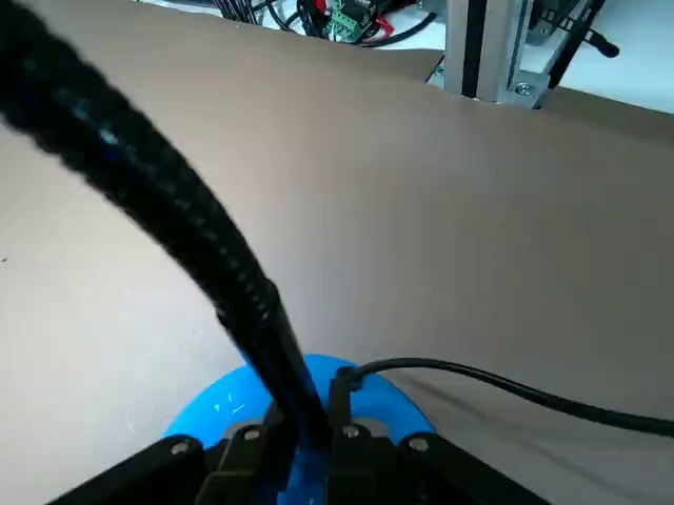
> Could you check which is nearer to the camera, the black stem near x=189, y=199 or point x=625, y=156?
the black stem near x=189, y=199
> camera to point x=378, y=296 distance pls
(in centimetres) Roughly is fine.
21cm
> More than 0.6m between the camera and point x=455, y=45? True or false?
false
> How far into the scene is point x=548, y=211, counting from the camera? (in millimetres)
223mm
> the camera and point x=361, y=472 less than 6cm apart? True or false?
false
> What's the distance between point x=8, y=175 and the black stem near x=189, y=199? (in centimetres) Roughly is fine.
37cm
